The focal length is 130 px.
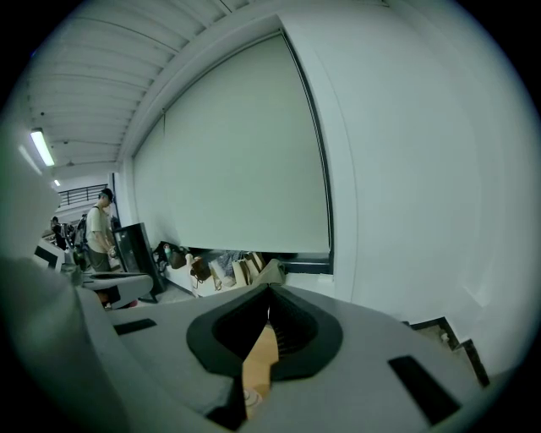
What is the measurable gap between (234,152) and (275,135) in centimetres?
34.1

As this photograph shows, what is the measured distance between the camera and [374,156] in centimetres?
44.7

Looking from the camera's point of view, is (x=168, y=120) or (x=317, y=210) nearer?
(x=317, y=210)

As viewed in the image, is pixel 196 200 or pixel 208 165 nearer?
pixel 208 165

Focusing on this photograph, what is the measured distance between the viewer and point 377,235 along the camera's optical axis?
0.500 m

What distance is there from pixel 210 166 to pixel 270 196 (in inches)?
24.73

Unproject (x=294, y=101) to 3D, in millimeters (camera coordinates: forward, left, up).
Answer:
(686, -167, 806)

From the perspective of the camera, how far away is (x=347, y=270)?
579 mm

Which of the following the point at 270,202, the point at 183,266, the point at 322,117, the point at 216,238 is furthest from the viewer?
the point at 183,266

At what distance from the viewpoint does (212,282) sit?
1056 millimetres

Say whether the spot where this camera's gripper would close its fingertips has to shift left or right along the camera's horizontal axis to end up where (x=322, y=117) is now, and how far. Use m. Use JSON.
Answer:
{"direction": "right", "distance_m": 0.256}

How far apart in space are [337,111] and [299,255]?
1139 mm

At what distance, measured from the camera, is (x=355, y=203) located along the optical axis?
516 millimetres

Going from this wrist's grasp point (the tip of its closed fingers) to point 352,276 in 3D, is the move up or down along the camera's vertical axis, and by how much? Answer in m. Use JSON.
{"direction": "down", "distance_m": 0.246}

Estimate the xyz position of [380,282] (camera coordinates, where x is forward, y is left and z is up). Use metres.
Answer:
(0.520, -0.596, -0.338)

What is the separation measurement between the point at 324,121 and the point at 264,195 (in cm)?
58.5

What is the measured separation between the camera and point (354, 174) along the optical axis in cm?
49.5

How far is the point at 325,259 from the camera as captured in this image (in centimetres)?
106.8

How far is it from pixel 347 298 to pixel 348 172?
2.221 ft

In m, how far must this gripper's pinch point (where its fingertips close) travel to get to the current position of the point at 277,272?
0.826

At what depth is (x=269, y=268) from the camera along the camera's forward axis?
0.887 metres

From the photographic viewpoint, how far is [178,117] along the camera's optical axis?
109.4 cm

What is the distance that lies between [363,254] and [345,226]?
0.175m

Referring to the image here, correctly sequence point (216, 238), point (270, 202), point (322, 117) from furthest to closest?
point (216, 238) > point (270, 202) > point (322, 117)

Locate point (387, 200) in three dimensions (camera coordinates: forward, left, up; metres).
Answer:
(0.458, -0.534, 0.084)

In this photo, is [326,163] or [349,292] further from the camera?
[326,163]

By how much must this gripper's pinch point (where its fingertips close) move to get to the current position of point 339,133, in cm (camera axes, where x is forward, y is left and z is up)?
(37.3, -32.4, 44.9)
